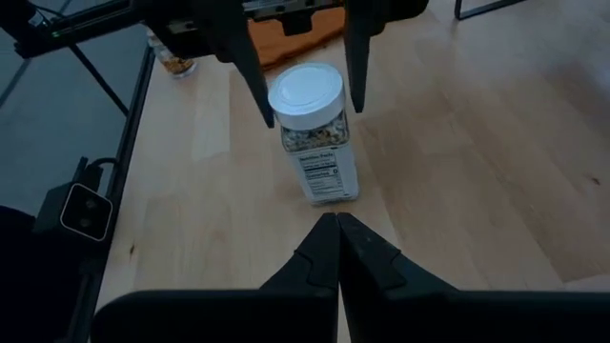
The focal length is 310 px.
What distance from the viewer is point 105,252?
27.5 centimetres

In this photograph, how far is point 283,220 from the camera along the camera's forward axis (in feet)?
0.847

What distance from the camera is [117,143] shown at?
37.0cm

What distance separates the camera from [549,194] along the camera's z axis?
8.72 inches

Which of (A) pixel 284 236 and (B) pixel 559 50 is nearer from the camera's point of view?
(A) pixel 284 236

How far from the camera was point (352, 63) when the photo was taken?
7.43 inches

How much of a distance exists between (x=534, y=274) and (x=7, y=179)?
1529mm

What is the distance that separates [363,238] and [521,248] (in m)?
0.182

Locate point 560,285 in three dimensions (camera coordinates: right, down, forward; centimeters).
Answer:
(15.7, 6.9, 18.9)

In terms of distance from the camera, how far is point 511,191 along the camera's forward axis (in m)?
0.229

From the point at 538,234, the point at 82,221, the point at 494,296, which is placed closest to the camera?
the point at 494,296

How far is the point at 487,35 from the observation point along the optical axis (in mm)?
328

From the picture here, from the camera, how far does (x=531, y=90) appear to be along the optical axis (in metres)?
0.275

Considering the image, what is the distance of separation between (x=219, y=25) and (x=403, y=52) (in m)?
0.229

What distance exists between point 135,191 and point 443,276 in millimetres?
293

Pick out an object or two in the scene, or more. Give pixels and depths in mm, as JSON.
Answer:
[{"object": "upright white-lidded seasoning jar", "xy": [315, 133], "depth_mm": 185}]

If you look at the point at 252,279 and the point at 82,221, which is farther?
the point at 82,221

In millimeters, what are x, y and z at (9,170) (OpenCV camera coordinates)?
(-1100, -12, 1126)
